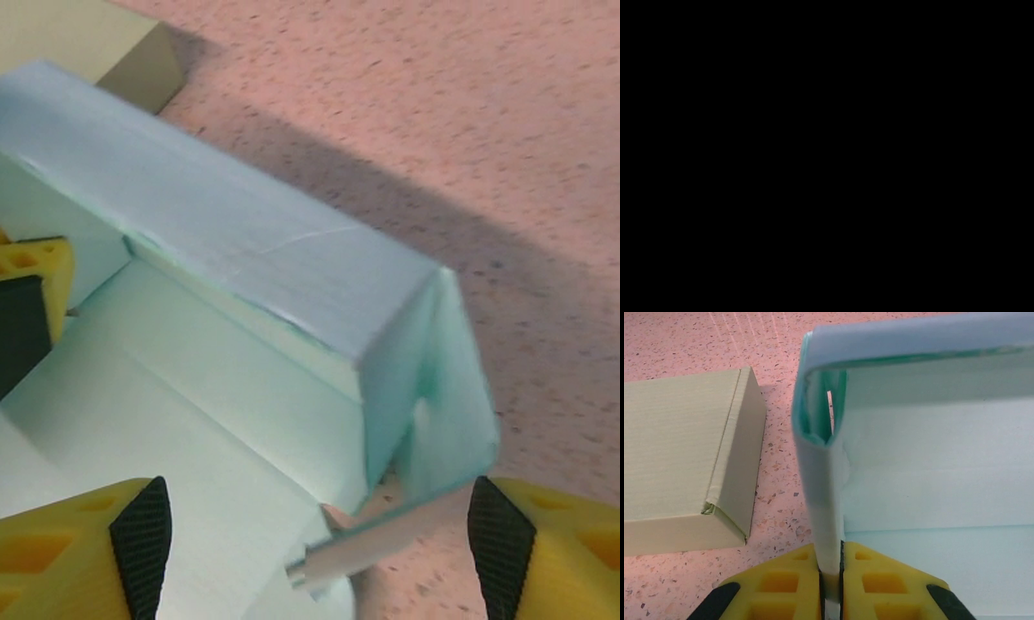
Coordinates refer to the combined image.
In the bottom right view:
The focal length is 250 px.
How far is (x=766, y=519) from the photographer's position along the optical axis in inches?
5.58

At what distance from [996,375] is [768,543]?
0.122m

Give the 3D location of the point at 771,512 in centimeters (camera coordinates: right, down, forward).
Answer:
(-3.3, 2.7, 14.4)

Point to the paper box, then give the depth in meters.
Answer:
(932,473), 0.103 meters

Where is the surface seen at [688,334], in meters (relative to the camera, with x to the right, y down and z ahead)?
(-0.164, -0.153, 0.287)

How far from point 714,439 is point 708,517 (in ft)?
0.136

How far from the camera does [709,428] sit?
0.132 m

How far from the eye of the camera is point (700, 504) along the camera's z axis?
0.344ft

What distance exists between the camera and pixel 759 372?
0.746 ft

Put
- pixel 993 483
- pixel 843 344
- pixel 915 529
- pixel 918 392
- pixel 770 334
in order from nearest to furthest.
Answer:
pixel 843 344 < pixel 918 392 < pixel 993 483 < pixel 915 529 < pixel 770 334

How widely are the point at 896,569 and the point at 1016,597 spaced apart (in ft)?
0.264

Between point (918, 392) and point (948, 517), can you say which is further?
point (948, 517)

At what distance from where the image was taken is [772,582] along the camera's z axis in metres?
0.070

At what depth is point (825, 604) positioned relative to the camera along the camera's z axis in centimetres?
7.6

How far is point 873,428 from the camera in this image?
0.300 feet

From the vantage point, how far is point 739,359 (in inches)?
9.61

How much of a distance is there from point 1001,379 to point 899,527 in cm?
8.0

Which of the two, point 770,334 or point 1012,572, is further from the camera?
point 770,334
